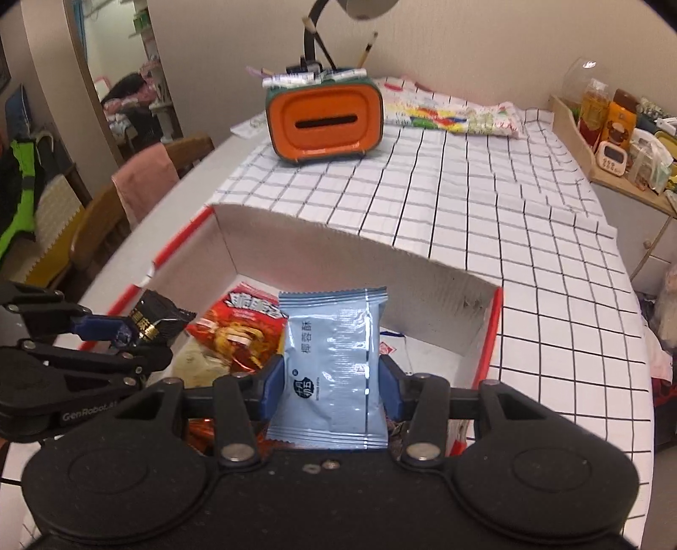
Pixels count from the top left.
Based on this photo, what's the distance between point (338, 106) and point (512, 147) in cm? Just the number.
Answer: 37.4
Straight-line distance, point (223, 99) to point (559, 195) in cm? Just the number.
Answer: 101.8
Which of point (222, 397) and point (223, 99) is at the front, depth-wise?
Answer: point (222, 397)
